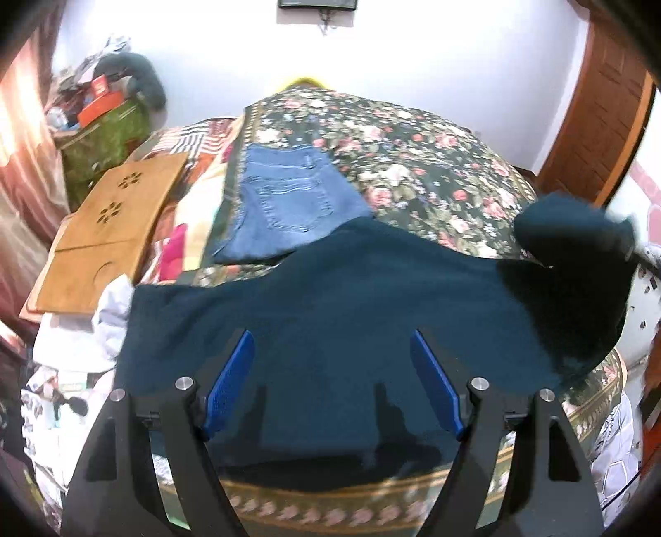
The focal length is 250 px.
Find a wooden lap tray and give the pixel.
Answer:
(108, 231)

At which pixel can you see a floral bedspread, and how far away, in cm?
(413,165), 42.0 cm

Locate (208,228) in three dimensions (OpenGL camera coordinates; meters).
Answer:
(-0.192, 0.060, -0.362)

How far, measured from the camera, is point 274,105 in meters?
0.589

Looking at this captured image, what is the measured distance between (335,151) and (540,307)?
1.711 ft

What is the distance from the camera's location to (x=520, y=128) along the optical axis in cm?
140.2

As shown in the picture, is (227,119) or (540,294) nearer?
(540,294)

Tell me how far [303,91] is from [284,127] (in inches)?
7.14

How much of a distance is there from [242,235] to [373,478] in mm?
340

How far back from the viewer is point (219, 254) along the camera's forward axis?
1.106 ft

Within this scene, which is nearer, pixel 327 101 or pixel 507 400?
pixel 507 400

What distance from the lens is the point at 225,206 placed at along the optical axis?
417 millimetres

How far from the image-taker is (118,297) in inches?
11.64

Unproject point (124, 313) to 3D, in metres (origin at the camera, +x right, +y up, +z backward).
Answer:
(-0.335, -0.076, -0.305)

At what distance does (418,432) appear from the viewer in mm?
148

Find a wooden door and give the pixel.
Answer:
(599, 116)

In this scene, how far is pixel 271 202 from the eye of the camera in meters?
0.415

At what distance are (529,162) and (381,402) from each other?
260.2 cm

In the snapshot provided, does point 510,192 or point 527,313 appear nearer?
point 527,313

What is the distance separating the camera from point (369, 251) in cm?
26.5
